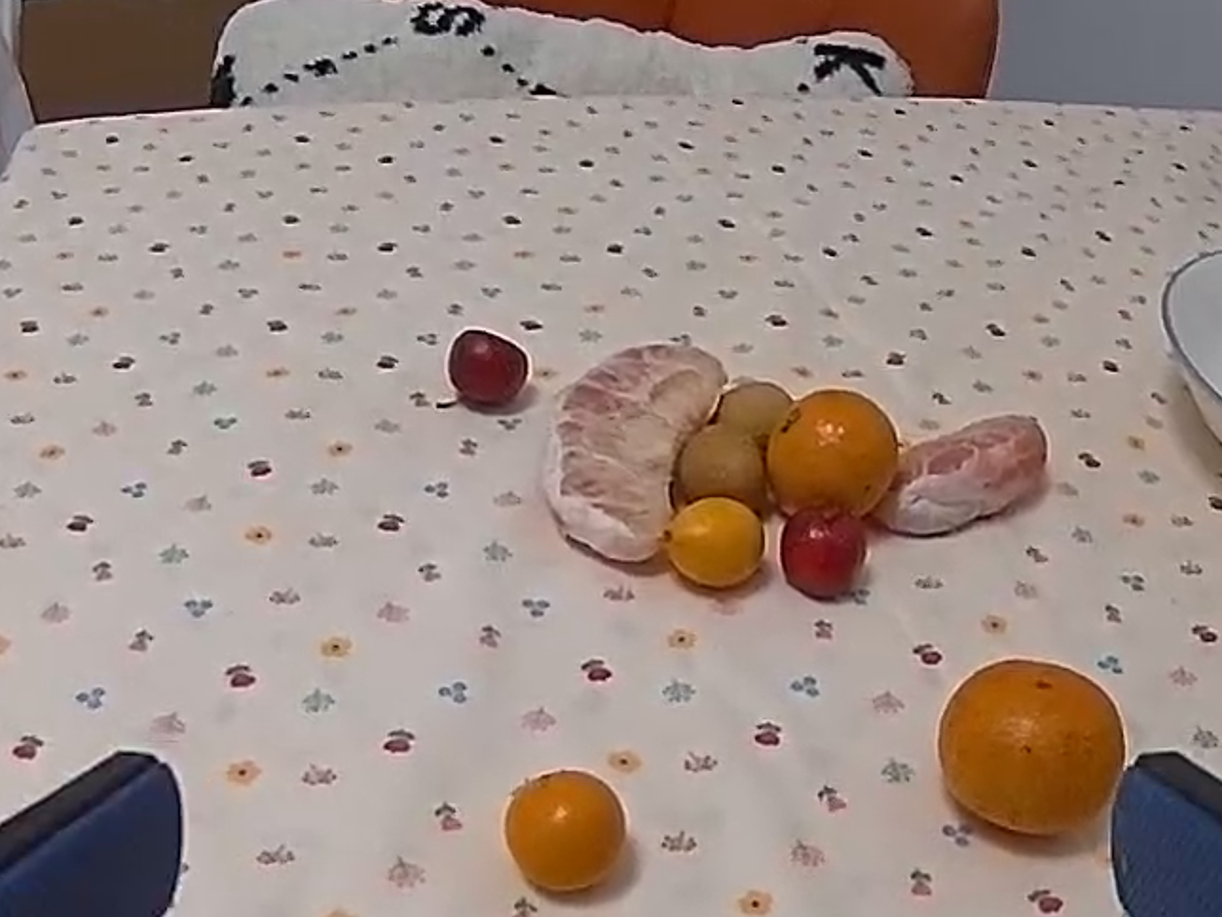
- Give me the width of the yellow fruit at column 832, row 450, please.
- 4 cm.
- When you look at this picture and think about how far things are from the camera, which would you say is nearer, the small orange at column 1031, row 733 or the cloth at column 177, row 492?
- The small orange.
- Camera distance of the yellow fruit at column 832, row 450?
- 39 cm.
